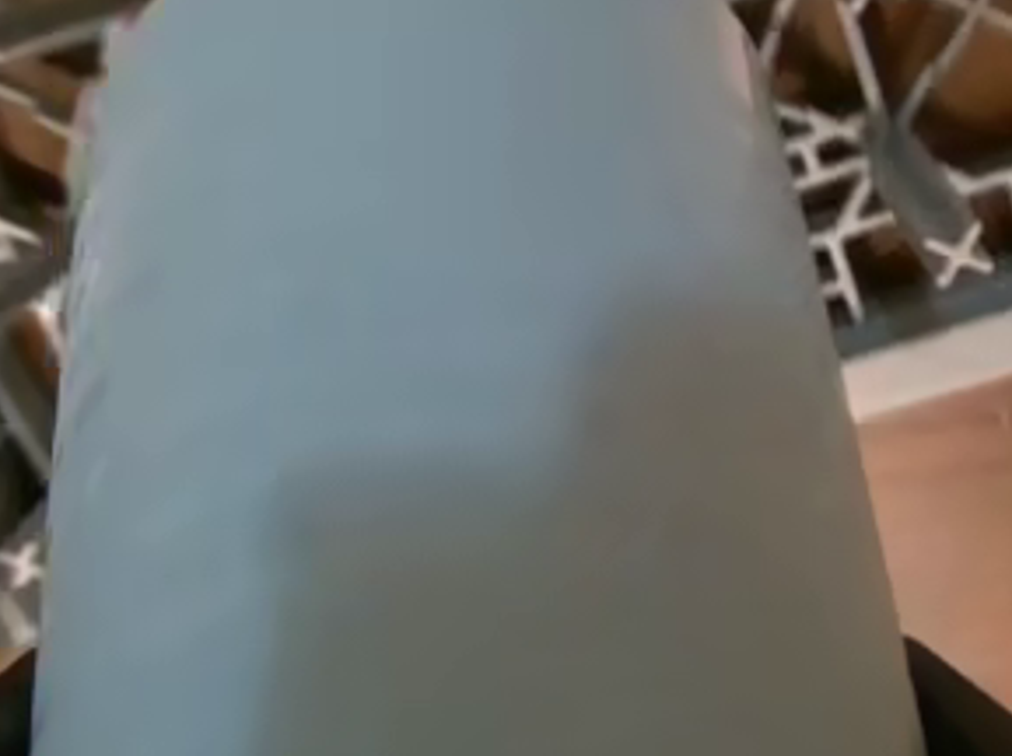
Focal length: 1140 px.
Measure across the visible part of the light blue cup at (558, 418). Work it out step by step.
Real size ~ 6.2 cm
Edge pixels: (61, 418), (849, 418)
Size in pixels = 849 - 61 = 788 px
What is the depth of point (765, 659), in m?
0.07
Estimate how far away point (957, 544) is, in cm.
33.0
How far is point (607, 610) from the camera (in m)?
0.07
